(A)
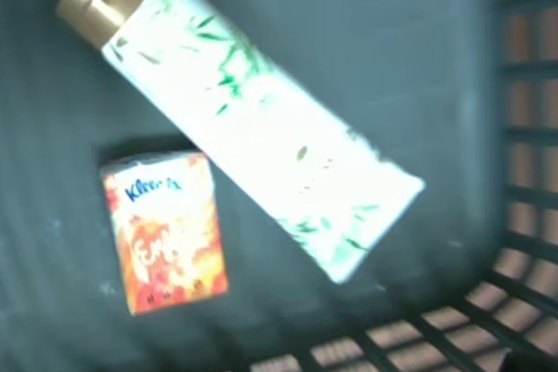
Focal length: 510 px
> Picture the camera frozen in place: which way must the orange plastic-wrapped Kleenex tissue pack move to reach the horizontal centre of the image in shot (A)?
right
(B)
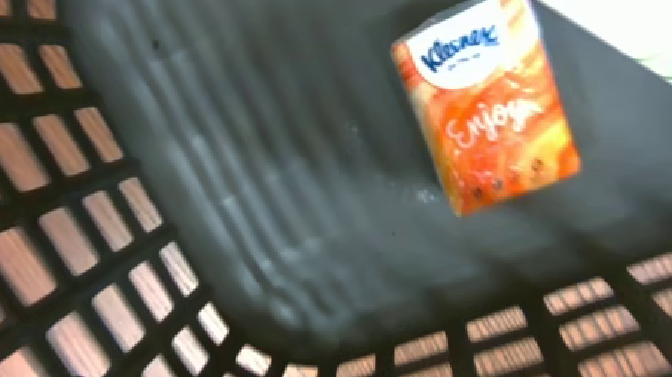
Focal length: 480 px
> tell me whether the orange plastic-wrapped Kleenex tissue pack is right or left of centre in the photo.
right
